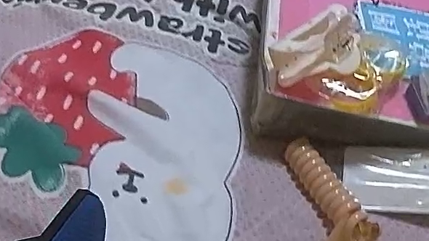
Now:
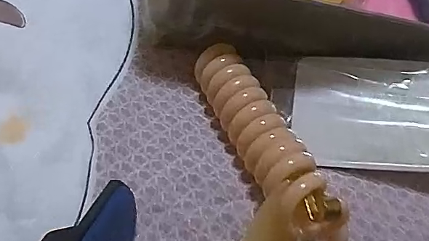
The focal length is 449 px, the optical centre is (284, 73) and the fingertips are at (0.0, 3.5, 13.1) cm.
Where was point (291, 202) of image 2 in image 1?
[351, 225]
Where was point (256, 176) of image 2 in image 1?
[328, 213]
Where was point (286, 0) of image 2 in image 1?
[339, 113]
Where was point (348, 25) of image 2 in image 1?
[374, 127]
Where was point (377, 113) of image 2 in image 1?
[392, 179]
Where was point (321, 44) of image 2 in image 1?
[358, 138]
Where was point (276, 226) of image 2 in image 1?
[341, 240]
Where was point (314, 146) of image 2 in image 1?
[358, 197]
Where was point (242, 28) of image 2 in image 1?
[314, 129]
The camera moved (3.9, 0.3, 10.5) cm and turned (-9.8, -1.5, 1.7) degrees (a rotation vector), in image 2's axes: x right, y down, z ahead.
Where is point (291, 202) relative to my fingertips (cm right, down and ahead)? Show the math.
Same point in image 1: (351, 225)
Lens distortion: too large to triangulate
Estimated depth ≈ 11.7 cm
Right of the camera = (x − centre x) × depth ÷ focal length = (291 − 284) × 11.7 ÷ 449 = 0.2 cm
Down from the camera = (y − centre y) × depth ÷ focal length = (202 − 73) × 11.7 ÷ 449 = 3.4 cm
Offset = (right, down, depth) − fingertips = (0.2, 3.4, 11.7) − (0.0, 3.5, 13.1) = (0.2, -0.1, -1.4) cm
Would closing now pinch that exact spot? yes
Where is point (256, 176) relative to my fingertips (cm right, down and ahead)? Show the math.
Same point in image 1: (328, 213)
Lens distortion: small
Corrected for the turn = (328, 213) rotated by (9.8, 1.5, -1.7) degrees = (341, 131)
Disparity in x = 341 − 256 = 85 px
Pixels from centre = 341 − 284 = 57 px
Depth = (focal length × move right − pixels from centre × move ahead) ÷ disparity = (449 × 3.9 − 57 × 10.5) ÷ 85 = (1751.1 − 598.5) ÷ 85 = 1152.6 ÷ 85 = 13.6 cm
Right of the camera = (x − centre x) × depth ÷ focal length = (256 − 284) × 13.6 ÷ 449 = -0.8 cm
Down from the camera = (y − centre y) × depth ÷ focal length = (176 − 73) × 13.6 ÷ 449 = 3.1 cm
Offset = (right, down, depth) − fingertips = (-0.8, 3.1, 13.6) − (0.0, 3.5, 13.1) = (-0.8, -0.4, 0.5) cm
Would closing now pinch that exact spot? maybe
